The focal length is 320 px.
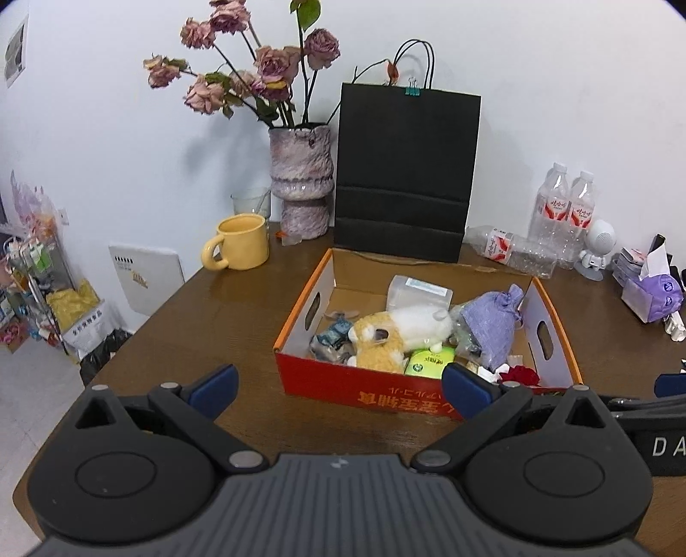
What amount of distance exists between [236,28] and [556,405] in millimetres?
564

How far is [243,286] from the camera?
537 mm

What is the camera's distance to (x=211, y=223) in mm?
866

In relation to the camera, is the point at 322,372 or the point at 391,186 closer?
the point at 322,372

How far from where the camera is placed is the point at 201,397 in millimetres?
105

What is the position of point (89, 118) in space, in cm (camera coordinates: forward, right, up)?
(75.4, -89.7, 60.3)

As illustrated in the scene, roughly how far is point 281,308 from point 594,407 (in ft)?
1.486

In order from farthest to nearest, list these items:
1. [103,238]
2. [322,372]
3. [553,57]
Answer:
[103,238]
[553,57]
[322,372]

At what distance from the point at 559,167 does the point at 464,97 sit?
261 mm

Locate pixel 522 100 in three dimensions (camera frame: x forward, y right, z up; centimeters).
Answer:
(49.4, 37.0, 38.2)

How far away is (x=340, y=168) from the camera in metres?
0.570

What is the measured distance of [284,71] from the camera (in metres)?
0.417

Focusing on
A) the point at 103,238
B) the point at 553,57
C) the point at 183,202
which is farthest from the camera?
the point at 103,238

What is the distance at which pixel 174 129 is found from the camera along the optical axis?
72.7 cm

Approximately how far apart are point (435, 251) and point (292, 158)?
33.0 centimetres

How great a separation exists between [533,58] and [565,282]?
47.6 centimetres

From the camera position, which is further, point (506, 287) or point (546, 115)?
point (546, 115)

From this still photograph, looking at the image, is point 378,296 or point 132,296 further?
point 132,296

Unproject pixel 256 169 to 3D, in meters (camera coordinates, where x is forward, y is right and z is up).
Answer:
(0.742, -0.211, 0.294)

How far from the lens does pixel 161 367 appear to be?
1.232 ft

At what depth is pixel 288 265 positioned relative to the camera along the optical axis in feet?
1.959

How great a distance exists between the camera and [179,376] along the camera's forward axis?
0.364 meters

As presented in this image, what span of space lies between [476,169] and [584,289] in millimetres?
349
